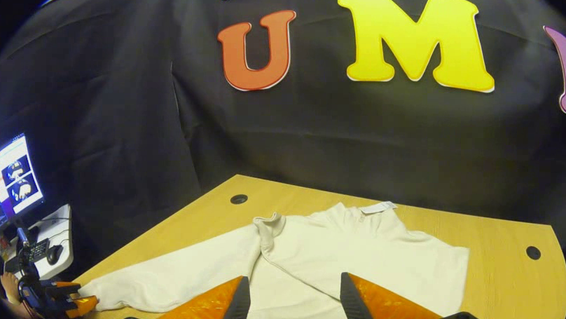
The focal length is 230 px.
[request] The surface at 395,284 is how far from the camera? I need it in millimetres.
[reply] 284 mm
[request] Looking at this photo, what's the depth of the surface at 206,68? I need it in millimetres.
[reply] 762 mm
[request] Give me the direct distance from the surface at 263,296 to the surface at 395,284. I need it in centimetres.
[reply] 22.4 cm
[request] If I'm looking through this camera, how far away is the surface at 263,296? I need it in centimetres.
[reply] 30.9 cm
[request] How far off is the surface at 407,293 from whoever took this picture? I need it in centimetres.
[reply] 25.9 cm
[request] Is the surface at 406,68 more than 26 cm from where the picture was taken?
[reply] yes
